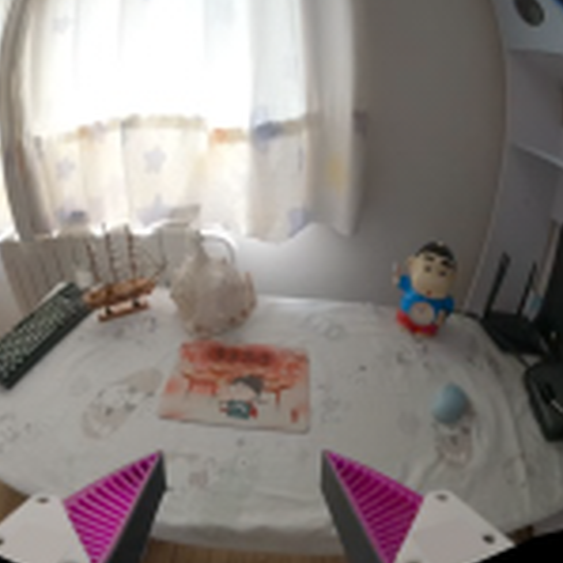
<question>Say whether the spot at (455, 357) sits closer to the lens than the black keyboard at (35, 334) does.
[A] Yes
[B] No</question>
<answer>B</answer>
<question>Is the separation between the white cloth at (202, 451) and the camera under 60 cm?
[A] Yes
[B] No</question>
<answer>A</answer>
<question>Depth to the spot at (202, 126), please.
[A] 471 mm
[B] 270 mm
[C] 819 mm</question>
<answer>C</answer>
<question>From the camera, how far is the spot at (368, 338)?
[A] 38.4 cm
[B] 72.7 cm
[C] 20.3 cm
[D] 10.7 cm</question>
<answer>B</answer>
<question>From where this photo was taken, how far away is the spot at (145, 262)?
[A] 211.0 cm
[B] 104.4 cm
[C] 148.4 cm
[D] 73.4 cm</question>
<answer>D</answer>
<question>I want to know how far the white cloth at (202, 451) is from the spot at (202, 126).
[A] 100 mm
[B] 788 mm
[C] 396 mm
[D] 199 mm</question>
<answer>B</answer>
